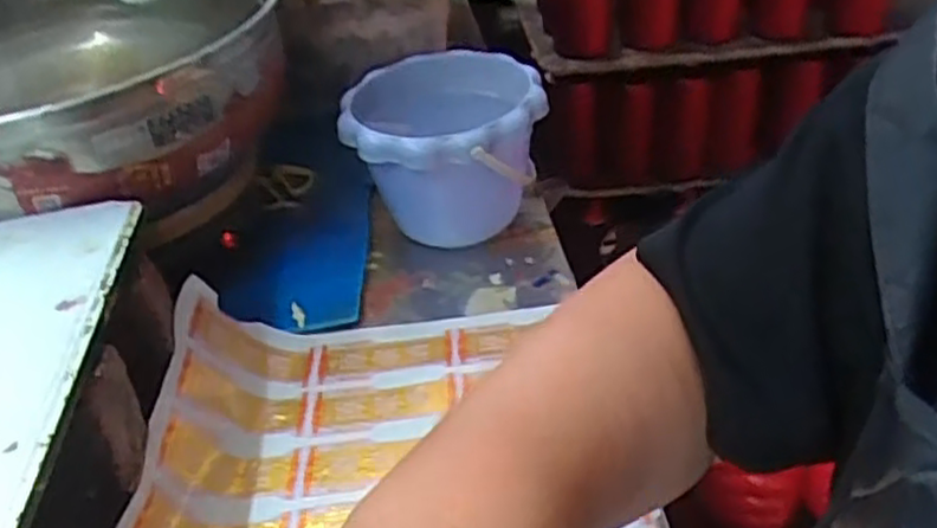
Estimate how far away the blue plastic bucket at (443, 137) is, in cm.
67.4
